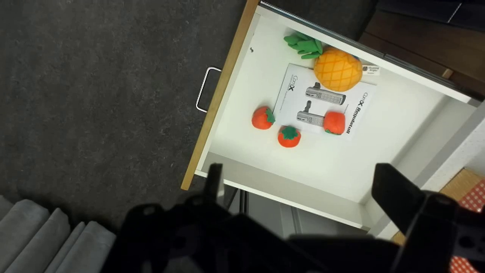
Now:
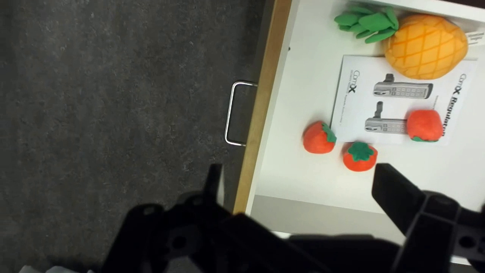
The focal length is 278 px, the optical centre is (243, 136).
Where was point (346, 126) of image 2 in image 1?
[283, 113]
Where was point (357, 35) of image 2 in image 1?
[298, 52]
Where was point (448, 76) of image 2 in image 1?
[355, 92]
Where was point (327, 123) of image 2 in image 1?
[271, 108]
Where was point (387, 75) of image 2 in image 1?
[316, 83]
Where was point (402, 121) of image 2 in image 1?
[322, 117]
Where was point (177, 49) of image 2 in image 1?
[174, 25]
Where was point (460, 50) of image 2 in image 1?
[355, 76]
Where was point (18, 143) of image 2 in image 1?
[10, 80]
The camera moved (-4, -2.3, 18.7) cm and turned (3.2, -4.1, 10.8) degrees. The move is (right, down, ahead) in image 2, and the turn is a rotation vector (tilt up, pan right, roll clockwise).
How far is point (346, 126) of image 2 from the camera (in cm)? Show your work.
In image 1: (283, 113)
Lens distortion: small
With the camera's turn undone = (283, 113) rotated by (-3.2, 4.1, -10.8) degrees = (300, 119)
Parallax in x = 300 - 346 = -46 px
Pixels from centre = 300 - 243 = 57 px
Depth = (focal length · move right - pixels from centre · move ahead) / parallax = (278 · (-4) - 57 · 18.7) / (-46) = (-1112 - 1065.9) / (-46) = -2177.9 / (-46) = 47.3 cm
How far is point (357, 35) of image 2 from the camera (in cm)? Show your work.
In image 1: (298, 52)
Lens distortion: small
With the camera's turn undone = (298, 52) rotated by (-3.2, 4.1, -10.8) degrees = (302, 57)
Parallax in x = 302 - 357 = -55 px
Pixels from centre = 302 - 243 = 59 px
Depth = (focal length · move right - pixels from centre · move ahead) / parallax = (278 · (-4) - 59 · 18.7) / (-55) = (-1112 - 1103.3) / (-55) = -2215.3 / (-55) = 40.3 cm
